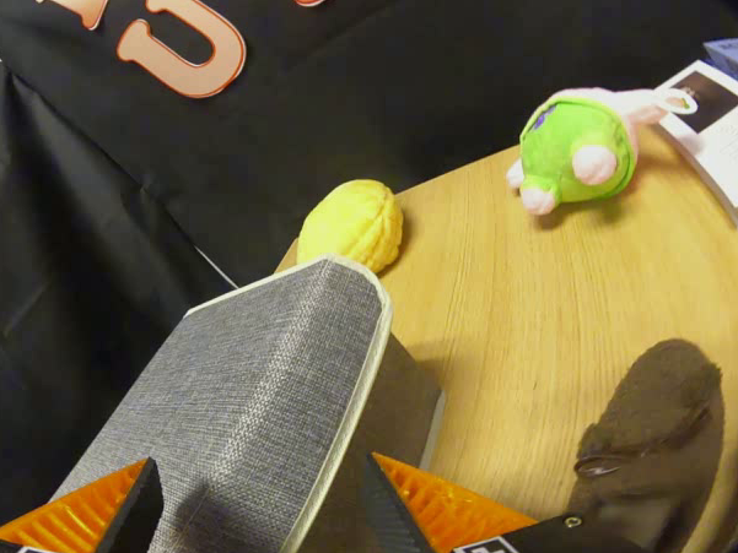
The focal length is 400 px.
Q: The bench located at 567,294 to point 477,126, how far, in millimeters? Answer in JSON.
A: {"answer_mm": 454}
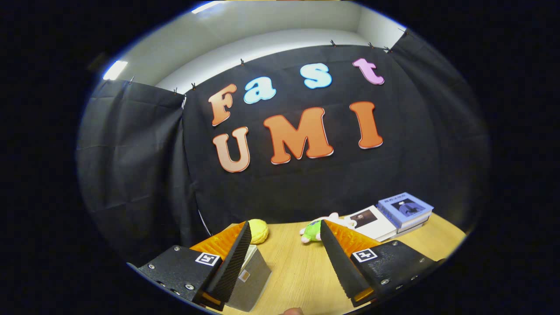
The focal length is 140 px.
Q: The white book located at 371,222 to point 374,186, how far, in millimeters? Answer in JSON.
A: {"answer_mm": 340}
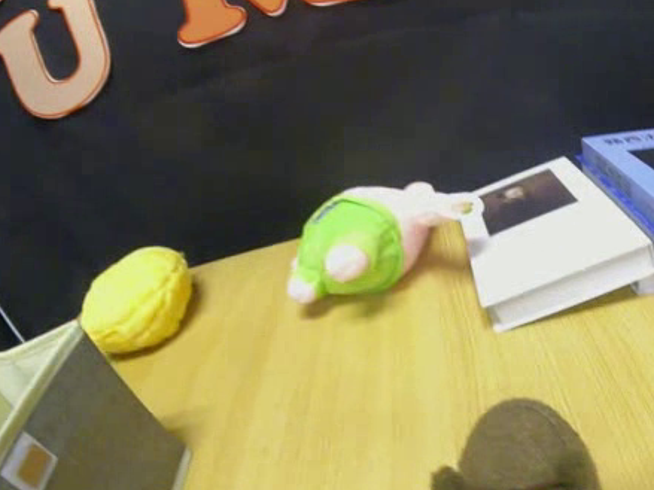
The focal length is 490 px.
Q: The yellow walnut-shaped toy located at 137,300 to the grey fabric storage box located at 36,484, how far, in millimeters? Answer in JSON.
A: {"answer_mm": 374}
